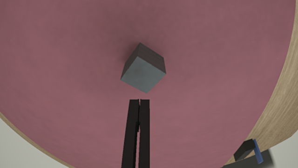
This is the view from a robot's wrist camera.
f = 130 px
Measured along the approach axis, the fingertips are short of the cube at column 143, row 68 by 2 in.
